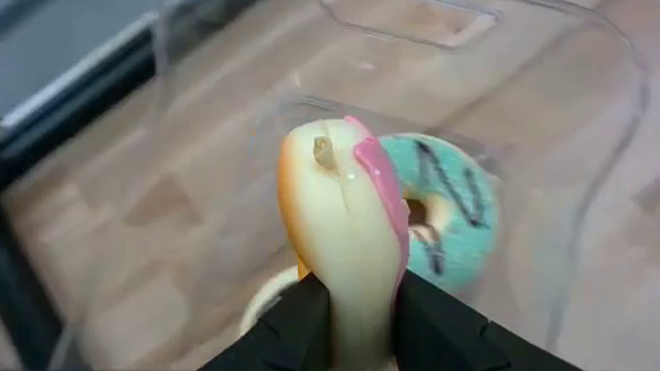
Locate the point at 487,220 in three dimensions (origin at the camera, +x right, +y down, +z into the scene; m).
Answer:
(0.073, 0.016, 0.197)

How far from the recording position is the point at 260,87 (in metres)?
0.261

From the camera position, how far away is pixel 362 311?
8.6cm

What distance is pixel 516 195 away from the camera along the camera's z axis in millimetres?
231

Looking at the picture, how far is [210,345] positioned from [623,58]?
0.922 feet

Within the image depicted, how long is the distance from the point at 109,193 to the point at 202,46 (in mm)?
109

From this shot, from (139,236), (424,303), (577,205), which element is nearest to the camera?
(424,303)

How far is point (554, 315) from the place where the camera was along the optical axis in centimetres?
21.6

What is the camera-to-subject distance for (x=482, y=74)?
248 millimetres

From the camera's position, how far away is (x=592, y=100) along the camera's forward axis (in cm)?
23.8

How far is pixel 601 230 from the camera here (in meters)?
0.222

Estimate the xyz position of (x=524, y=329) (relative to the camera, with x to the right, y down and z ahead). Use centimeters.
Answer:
(10.0, 7.4, 21.6)

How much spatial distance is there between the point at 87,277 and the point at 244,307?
0.100 m

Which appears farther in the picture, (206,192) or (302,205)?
(206,192)

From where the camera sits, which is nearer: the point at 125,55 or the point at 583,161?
the point at 583,161

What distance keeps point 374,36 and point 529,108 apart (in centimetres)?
9.8

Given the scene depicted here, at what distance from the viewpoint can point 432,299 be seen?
0.273 ft

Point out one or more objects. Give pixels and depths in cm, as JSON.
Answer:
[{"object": "teal-frosted donut", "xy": [453, 218], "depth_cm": 19.7}]
